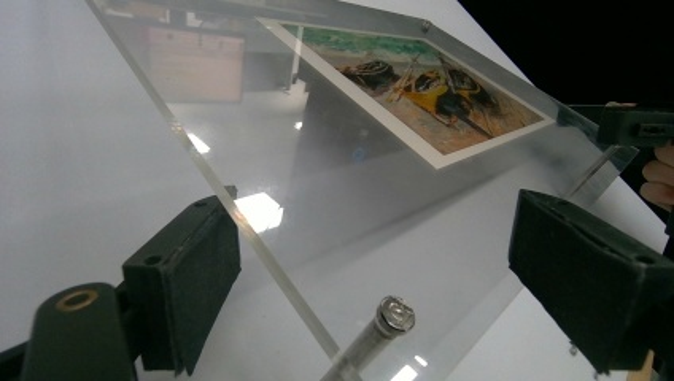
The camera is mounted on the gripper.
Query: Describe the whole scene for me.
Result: A clear panel with bright reflections sits over a white surface, with a colourful picture of boats on a shore near its far end. Two black gripper fingers reach in from the left and right, and a round metal-topped post stands at the near corner of the panel. At the right edge, part of a person's hand is visible by a dark device.
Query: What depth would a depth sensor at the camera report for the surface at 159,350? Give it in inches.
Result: 2.5 inches.
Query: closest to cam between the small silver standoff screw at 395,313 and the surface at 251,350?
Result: The small silver standoff screw at 395,313.
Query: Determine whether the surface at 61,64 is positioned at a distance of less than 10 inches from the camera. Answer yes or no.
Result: Yes.
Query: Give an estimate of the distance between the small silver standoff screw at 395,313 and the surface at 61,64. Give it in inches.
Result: 6.4 inches.
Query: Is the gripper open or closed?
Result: The gripper is open.
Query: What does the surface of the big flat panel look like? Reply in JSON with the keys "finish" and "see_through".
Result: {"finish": "smooth and glossy", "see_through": true}
